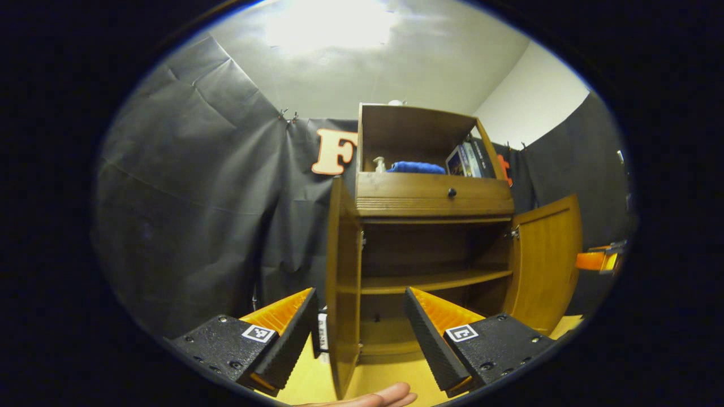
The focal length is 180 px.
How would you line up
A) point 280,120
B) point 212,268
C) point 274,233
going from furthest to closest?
point 280,120
point 274,233
point 212,268

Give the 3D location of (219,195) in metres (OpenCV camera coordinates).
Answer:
(-0.483, -0.043, 0.478)

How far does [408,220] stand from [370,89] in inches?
76.98

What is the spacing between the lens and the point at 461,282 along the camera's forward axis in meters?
0.43

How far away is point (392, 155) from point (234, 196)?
76.8 centimetres

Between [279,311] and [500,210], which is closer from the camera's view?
[279,311]

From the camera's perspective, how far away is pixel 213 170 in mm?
457

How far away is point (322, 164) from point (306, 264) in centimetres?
57.0

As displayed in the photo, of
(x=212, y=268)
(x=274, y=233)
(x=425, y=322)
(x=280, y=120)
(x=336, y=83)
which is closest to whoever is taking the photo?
(x=425, y=322)

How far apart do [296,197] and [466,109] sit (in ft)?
7.71

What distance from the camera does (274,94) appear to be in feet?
5.29

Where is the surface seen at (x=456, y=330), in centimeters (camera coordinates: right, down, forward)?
(4.9, 7.3, 6.2)

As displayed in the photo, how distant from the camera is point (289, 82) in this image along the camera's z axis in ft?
4.84

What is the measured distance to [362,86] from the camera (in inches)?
63.49

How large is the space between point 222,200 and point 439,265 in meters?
0.95

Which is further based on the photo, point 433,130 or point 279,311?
point 433,130

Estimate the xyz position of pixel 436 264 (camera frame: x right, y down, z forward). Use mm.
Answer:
(351, 307, 756)

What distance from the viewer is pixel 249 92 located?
1.940 feet

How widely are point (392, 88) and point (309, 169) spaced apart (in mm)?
1624

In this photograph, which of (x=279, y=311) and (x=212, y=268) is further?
(x=212, y=268)

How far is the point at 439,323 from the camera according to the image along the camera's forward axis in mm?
84

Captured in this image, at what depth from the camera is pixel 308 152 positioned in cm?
91.2

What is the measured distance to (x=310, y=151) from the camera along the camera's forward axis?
36.01 inches
